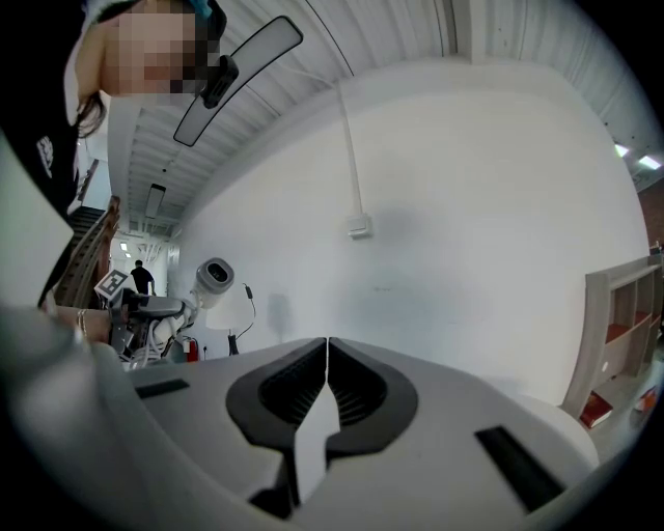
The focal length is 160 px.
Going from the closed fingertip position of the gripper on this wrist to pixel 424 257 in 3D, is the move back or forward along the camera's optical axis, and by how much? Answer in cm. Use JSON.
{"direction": "forward", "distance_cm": 41.9}

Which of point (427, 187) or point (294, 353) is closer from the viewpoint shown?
point (294, 353)

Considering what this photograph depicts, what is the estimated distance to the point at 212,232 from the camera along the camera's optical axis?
1479 millimetres

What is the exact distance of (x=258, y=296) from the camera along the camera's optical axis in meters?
0.956

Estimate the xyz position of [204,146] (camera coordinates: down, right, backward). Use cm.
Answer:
(-136.9, -149.3, -128.0)

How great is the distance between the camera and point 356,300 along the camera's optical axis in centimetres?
64.1

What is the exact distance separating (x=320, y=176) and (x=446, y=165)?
612 mm

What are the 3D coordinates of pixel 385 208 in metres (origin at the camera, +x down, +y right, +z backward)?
(-0.224, 0.220, -0.610)

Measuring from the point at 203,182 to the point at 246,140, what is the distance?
126.8 centimetres

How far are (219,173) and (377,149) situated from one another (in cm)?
206.6

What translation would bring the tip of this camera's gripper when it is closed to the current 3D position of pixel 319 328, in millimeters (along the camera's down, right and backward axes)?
(260, -56, -612)

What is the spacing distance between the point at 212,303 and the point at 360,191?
2.236 ft

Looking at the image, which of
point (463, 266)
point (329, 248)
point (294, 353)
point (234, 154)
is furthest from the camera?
point (234, 154)

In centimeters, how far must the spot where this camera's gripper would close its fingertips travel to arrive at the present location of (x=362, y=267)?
55.1

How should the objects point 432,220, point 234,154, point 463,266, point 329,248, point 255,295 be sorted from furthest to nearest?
point 234,154 > point 255,295 > point 329,248 > point 432,220 > point 463,266

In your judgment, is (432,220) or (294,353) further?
(432,220)

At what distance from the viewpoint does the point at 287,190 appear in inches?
35.62

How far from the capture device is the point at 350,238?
0.678m

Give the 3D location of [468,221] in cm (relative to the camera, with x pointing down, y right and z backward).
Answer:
(-15.1, 49.2, -45.2)

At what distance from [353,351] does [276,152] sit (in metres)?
1.371

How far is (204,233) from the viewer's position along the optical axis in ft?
5.286

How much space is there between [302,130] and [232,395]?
134.0cm

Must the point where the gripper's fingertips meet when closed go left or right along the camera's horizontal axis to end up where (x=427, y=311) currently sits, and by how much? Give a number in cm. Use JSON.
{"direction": "right", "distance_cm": 35.4}

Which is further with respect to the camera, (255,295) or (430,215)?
(255,295)

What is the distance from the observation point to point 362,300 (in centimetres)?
62.9

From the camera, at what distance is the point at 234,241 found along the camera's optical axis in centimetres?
117.1

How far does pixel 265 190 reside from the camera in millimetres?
1027
